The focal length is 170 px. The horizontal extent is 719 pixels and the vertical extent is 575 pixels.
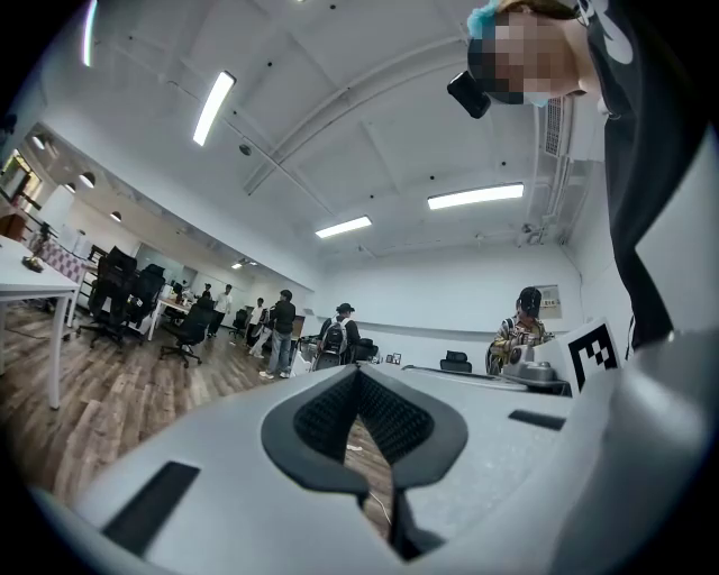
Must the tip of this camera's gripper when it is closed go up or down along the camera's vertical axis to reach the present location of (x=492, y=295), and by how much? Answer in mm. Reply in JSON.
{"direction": "down", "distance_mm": 154}

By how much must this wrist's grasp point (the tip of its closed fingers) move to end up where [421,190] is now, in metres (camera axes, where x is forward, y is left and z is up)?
(2.367, -1.055, 1.599)

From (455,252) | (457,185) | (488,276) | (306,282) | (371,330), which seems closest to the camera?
(457,185)

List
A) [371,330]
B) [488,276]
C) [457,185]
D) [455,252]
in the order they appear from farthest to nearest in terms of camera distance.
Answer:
[371,330] > [455,252] > [488,276] > [457,185]

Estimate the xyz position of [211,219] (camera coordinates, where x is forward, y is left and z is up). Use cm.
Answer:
(257.0, 282.4, 125.7)

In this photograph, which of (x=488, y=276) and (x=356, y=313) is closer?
(x=488, y=276)

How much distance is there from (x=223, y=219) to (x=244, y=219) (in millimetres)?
465

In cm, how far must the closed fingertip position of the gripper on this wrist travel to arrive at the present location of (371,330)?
363.7

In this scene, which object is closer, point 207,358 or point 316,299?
point 207,358

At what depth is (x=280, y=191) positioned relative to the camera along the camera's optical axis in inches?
121.09

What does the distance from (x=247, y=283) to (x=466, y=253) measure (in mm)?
7273

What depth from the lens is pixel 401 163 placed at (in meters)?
2.16

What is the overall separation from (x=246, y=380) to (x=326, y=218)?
3.44 metres

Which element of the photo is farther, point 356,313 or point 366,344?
point 356,313

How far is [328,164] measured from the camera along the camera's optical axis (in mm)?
2429

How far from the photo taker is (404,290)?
344.7cm

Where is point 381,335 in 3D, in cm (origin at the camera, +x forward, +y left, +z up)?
(344.5, -50.8, -107.8)

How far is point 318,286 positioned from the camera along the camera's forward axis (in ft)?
15.94

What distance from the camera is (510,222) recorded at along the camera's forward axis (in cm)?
235.5

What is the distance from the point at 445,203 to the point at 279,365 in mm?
4102

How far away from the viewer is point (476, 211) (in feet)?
8.06

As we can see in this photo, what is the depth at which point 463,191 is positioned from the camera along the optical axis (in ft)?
5.69

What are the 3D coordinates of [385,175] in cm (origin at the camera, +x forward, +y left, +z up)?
(242.1, -46.0, 173.9)

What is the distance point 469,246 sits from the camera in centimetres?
300.1

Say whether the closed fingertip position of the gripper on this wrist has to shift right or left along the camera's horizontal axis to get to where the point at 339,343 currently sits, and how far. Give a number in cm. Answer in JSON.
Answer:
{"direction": "left", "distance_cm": 24.8}

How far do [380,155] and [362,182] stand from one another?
0.58m

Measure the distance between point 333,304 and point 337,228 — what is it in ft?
6.92
